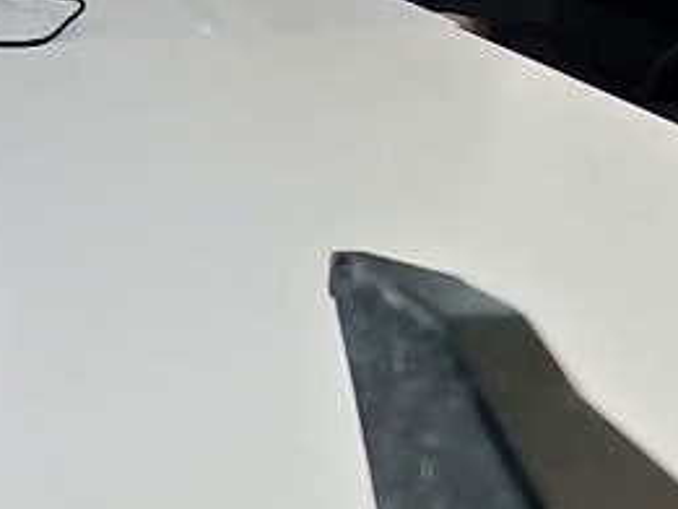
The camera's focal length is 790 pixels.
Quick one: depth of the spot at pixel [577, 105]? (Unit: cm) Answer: 47.9
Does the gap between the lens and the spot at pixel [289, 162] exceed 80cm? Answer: no
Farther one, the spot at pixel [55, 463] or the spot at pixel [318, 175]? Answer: spot at pixel [318, 175]
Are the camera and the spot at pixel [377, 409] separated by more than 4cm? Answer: yes
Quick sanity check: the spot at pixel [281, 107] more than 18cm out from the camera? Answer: yes
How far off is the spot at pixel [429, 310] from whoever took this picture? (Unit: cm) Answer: 7.7
